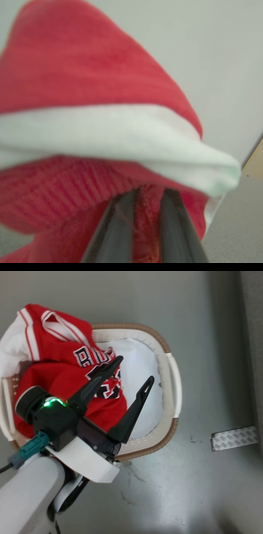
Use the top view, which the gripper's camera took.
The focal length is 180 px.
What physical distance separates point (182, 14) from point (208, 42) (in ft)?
0.375

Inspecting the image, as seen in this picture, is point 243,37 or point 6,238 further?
point 243,37

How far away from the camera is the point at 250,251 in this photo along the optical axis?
0.855 feet

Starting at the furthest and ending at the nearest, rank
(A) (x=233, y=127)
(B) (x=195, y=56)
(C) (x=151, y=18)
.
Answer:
(A) (x=233, y=127) → (B) (x=195, y=56) → (C) (x=151, y=18)

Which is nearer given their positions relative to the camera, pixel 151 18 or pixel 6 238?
pixel 6 238

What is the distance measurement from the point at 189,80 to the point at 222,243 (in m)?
0.435

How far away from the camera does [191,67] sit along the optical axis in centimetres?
52.1

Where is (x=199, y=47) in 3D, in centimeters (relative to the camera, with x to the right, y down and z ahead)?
(19.2, -23.8, 50.2)

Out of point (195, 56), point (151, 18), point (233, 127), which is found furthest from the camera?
point (233, 127)

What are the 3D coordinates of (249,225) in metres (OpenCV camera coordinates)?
(0.240, 0.192, 0.324)

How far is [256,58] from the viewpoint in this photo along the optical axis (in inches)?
21.75

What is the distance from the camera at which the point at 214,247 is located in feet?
0.824

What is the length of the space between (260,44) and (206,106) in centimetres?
25.4

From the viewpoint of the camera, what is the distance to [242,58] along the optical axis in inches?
21.47

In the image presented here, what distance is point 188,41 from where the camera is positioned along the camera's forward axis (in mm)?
482

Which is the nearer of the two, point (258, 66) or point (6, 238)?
point (6, 238)

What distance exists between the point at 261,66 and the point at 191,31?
299mm

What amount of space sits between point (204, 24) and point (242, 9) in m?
0.127

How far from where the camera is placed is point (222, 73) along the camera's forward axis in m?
0.557

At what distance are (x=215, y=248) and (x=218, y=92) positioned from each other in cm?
48.6

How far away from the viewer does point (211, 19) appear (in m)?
0.476

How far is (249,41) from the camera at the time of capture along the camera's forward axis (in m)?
0.525

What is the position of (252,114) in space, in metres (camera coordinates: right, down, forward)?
(0.467, -0.067, 0.648)
